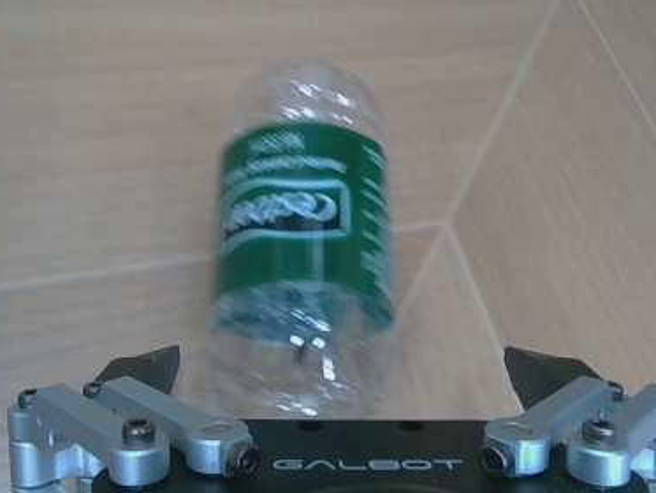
**Question:** What's the depth of the point at <347, 9> in this frame? (Unit: inches) A rough figure will do. Leave out the unit.
**Answer:** 13

**Question:** At what distance from the camera does the point at <174, 74> appear? (Unit: inches) A rough figure will do. Leave out the unit.
**Answer:** 11

**Question:** what is distance between the point at <306, 138> and the point at <60, 351>
(Unit: inches) A rough figure will do. Leave out the unit.
**Answer:** 4

**Question:** Looking at this photo, what's the depth of the point at <306, 138>? (Unit: inches) A rough figure will do. Leave out the unit.
**Answer:** 9

**Question:** Looking at this photo, what's the depth of the point at <473, 254>? (Unit: inches) A rough figure will do. Leave out the unit.
**Answer:** 12

**Question:** How far back from the lens is the point at <199, 215>? (Unit: inches) A rough figure will do. Leave out the unit.
**Answer:** 10

